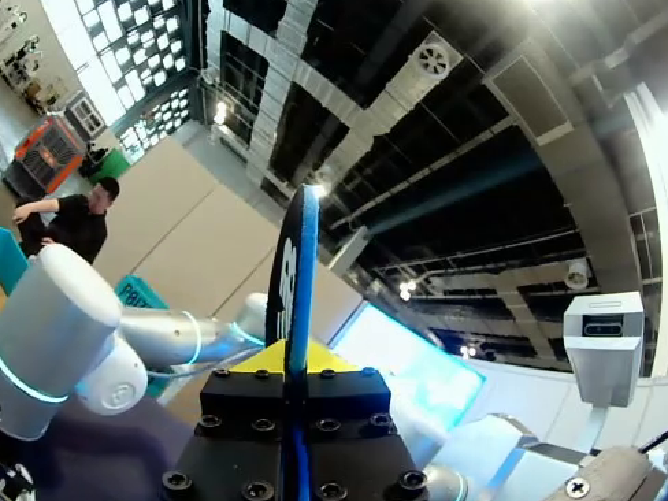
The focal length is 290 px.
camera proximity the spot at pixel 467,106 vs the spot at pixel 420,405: The spot at pixel 420,405.
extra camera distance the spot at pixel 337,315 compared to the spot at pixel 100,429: 1.8m.
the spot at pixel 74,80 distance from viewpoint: 2.2m.
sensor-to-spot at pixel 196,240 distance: 2.2m.
